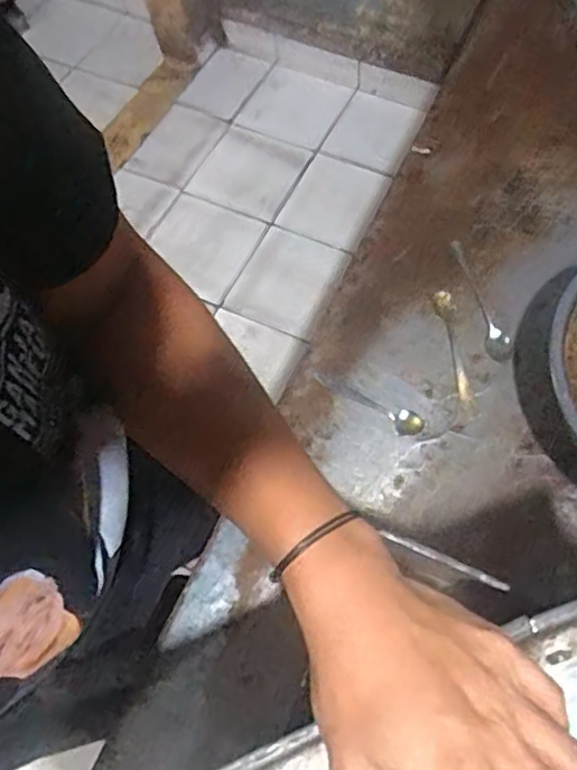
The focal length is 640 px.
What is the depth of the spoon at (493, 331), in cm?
83.9
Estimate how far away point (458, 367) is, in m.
0.793
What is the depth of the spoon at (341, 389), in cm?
77.1
